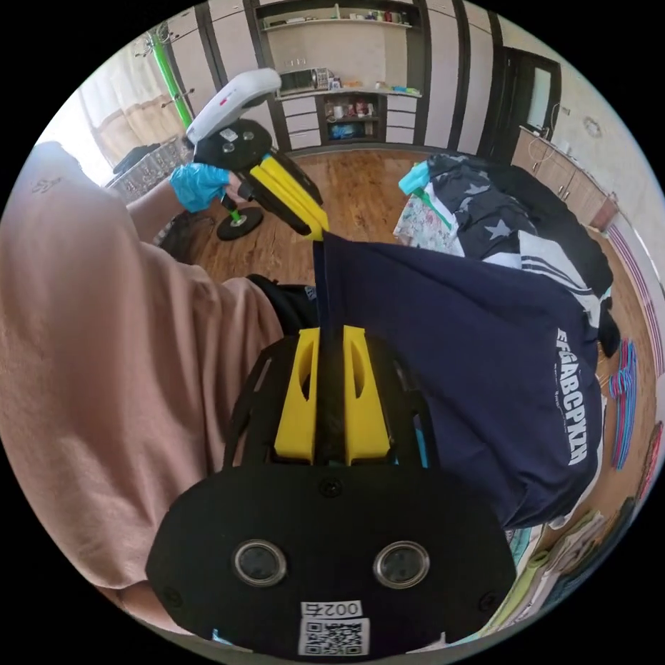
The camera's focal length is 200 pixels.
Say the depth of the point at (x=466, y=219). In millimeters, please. Approximately 481 mm.
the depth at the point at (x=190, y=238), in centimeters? Approximately 184.4 cm.
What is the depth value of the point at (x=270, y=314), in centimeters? Approximately 27.8 cm.
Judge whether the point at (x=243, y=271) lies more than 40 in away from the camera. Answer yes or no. Yes.
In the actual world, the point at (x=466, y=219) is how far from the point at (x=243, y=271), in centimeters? Approximately 151.4 cm.
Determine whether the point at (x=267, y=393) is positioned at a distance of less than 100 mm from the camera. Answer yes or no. Yes.
